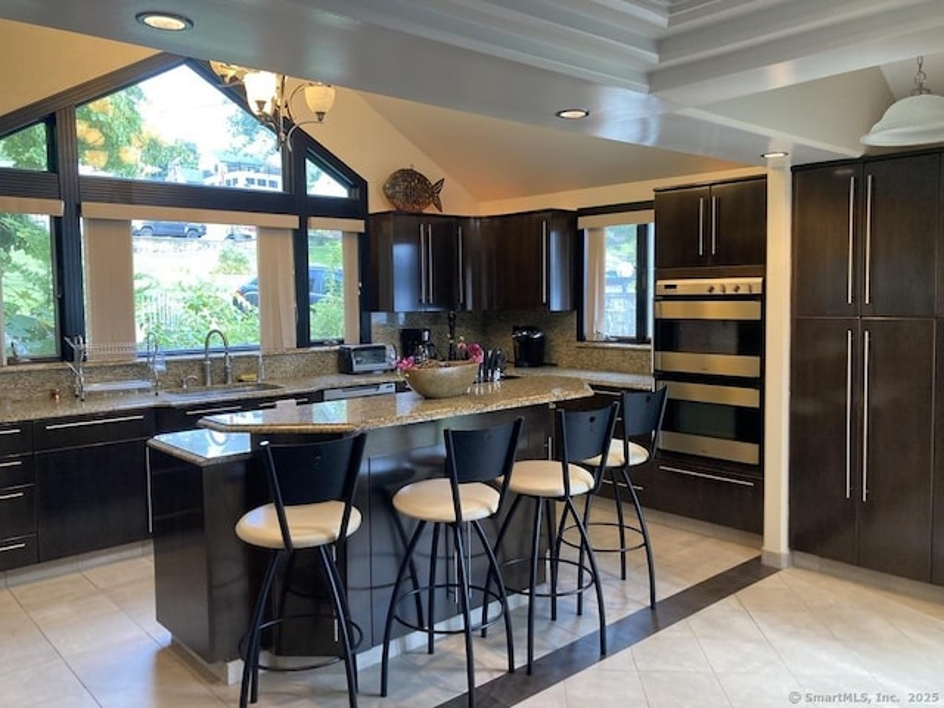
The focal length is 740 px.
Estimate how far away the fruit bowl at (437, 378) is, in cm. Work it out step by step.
Edges: (404, 377), (478, 373)
Physical size ≈ 33.2 cm
Size in the image = √((478 - 404)² + (377 - 373)²) = 74 px
Depth = focal length × physical size / size in the image = 740 × 33.2 / 74 = 332.0 cm
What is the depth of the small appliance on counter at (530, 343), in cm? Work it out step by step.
Edges: (528, 325), (528, 367)
Physical size ≈ 35.2 cm
Size in the image = 367 - 325 = 42 px
Depth = focal length × physical size / size in the image = 740 × 35.2 / 42 = 620.2 cm
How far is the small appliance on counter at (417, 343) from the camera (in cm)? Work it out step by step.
Edges: (399, 343), (434, 343)
Physical size ≈ 29.8 cm
Size in the image = 434 - 399 = 35 px
Depth = focal length × physical size / size in the image = 740 × 29.8 / 35 = 630.1 cm
